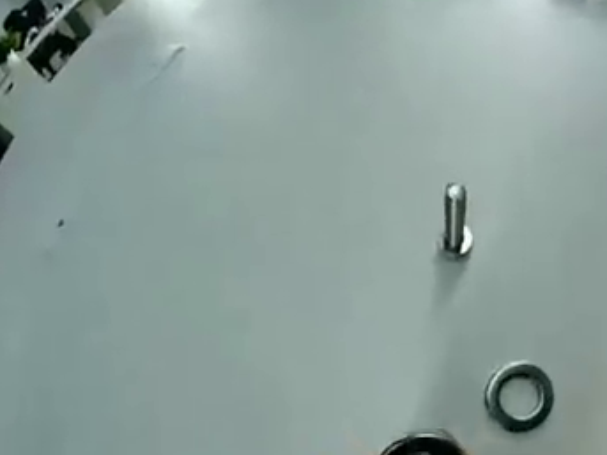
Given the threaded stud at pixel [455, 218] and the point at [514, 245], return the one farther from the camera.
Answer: The point at [514, 245]
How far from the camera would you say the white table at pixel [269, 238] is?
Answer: 24.6 centimeters
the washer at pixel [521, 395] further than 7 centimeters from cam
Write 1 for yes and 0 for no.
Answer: 1
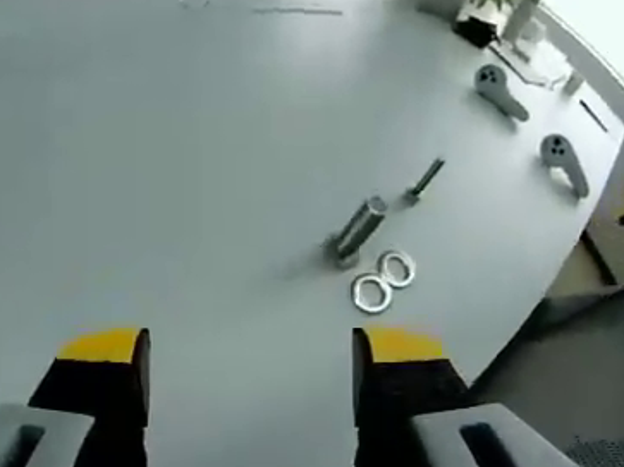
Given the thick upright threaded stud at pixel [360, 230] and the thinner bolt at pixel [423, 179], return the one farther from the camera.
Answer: The thinner bolt
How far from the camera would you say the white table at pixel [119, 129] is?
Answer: 28.5 centimeters
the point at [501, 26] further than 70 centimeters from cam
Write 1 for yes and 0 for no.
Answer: 1
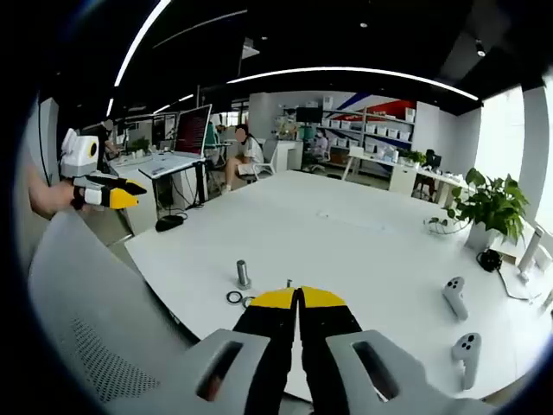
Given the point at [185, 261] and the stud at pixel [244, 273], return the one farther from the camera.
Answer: The point at [185, 261]
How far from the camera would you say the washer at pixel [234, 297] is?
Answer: 32.7 centimeters
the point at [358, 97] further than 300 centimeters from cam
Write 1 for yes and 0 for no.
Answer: 1
